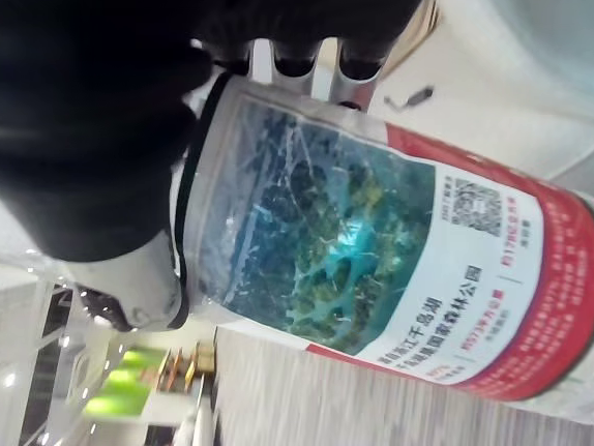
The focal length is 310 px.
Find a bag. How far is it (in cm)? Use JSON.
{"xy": [399, 254], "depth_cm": 8.1}
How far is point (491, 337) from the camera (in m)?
0.084
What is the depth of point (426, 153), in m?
0.089
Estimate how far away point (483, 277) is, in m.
0.081
